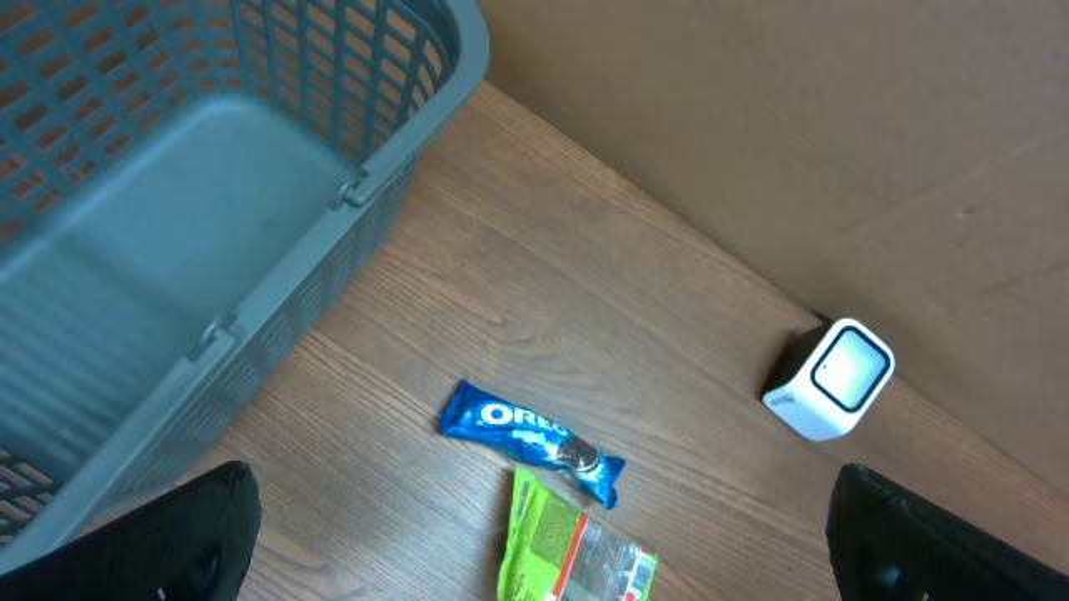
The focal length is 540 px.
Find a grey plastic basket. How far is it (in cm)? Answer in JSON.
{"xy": [221, 124], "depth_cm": 53.8}
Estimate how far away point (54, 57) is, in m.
0.385
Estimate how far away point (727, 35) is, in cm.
51.1
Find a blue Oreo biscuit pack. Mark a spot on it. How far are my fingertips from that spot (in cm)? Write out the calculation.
Where the fingertips would meet: at (533, 495), depth ≈ 9.5 cm
Blue Oreo biscuit pack: at (485, 419), depth ≈ 51.9 cm
Forward = object depth - fingertip depth = 51.9 - 9.5 = 42.4 cm
Right of the fingertips ≈ -5.0 cm
Down from the fingertips ≈ 7.7 cm
Distance = sqrt(forward^2 + right^2 + down^2) = sqrt(42.4^2 + (-5.0)^2 + 7.7^2) = 43.4 cm
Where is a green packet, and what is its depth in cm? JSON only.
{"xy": [573, 561], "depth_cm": 50.0}
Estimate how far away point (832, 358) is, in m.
0.612
